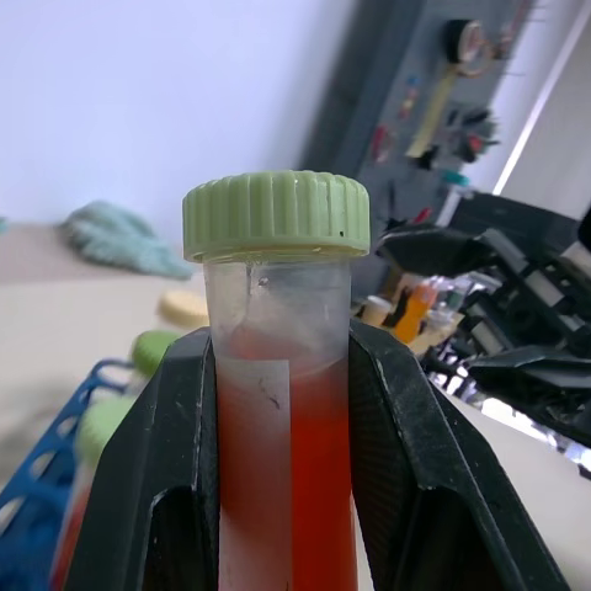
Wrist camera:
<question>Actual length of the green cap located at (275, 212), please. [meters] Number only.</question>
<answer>0.032</answer>
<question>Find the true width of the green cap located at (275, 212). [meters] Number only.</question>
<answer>0.012</answer>
